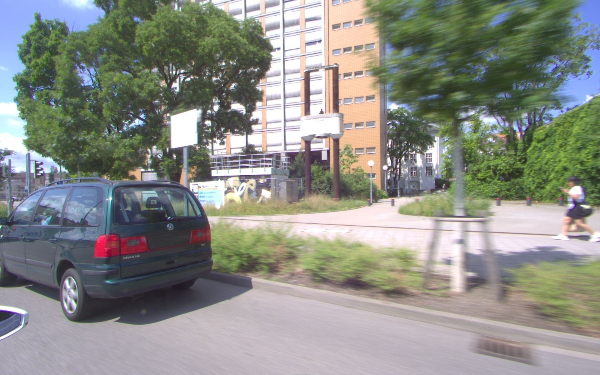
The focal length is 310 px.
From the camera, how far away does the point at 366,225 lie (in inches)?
456

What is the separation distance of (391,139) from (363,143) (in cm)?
2863

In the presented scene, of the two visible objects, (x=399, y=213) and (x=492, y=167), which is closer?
(x=399, y=213)

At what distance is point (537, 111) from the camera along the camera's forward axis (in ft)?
11.7

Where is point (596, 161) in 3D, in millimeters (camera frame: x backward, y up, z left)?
(-15949, 1606, -15376)

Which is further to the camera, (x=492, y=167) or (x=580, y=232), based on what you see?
(x=492, y=167)

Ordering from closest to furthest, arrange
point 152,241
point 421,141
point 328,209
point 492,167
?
point 152,241 → point 328,209 → point 492,167 → point 421,141

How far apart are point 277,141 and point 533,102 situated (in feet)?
154

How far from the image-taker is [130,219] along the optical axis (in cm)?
337

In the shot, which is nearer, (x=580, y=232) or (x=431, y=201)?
(x=580, y=232)

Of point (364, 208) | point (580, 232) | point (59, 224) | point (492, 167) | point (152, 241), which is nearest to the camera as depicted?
point (152, 241)

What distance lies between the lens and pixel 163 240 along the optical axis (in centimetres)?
357

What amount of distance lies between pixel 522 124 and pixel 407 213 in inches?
464

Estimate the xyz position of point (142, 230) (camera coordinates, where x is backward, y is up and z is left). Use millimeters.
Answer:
(-3408, -398, 1752)

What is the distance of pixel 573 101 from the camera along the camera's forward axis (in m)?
3.44

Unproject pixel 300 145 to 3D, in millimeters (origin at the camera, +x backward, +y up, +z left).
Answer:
(-48399, 7207, -23)

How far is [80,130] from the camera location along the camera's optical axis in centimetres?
1109

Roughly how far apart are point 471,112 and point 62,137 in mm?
11800

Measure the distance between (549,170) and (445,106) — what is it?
22.7 meters

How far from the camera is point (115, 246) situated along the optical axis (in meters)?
3.34

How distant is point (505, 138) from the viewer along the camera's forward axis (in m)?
31.6

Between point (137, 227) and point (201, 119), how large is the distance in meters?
4.07

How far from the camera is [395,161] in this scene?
6979 centimetres
